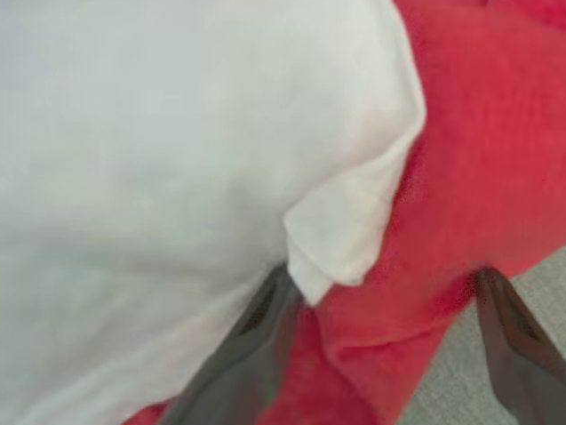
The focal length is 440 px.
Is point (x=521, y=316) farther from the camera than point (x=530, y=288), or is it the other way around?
Point (x=530, y=288)
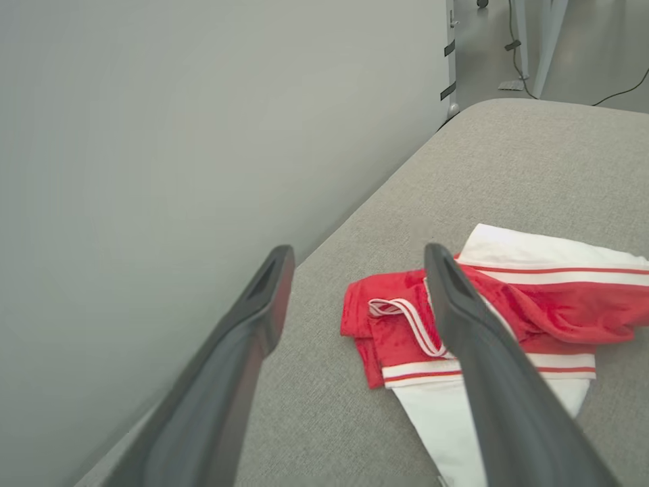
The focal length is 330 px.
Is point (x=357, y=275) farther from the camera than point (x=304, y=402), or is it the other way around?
Point (x=357, y=275)
